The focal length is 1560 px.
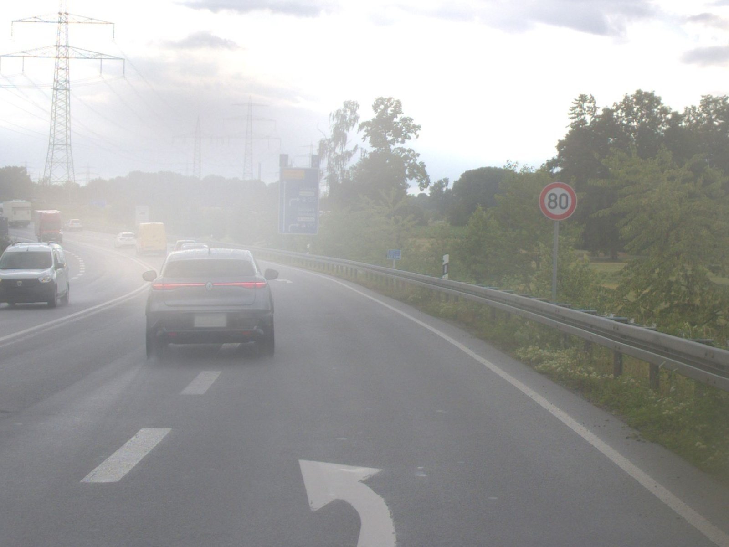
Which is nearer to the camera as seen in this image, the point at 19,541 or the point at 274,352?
the point at 19,541

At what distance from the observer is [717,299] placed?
141 feet

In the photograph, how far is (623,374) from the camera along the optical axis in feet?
59.7

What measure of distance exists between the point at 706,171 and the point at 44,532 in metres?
37.9

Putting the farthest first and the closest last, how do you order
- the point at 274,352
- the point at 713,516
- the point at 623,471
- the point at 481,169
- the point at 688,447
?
1. the point at 481,169
2. the point at 274,352
3. the point at 688,447
4. the point at 623,471
5. the point at 713,516

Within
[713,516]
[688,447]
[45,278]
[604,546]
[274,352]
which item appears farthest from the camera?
[45,278]

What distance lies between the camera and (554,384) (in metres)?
17.0

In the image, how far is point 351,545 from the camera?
7.83 meters

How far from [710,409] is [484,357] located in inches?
320

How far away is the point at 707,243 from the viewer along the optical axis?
42.8 meters

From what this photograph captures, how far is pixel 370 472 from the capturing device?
34.2 feet

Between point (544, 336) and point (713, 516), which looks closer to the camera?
point (713, 516)

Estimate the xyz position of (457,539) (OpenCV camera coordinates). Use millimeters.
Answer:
(479, 1363, 8069)

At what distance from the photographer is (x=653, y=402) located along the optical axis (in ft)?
47.9

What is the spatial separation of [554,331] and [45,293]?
22.4 metres

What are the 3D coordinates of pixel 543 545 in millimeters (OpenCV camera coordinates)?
(904, 1362, 7878)

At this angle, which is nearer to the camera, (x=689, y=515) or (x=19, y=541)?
(x=19, y=541)

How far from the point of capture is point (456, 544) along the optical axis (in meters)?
7.96

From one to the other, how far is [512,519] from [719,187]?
38.5 m

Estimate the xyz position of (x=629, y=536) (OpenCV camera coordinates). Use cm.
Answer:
(137, 135, 809)

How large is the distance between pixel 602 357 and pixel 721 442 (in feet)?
20.1

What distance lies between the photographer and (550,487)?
385 inches

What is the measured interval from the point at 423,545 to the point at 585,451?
3.84 metres
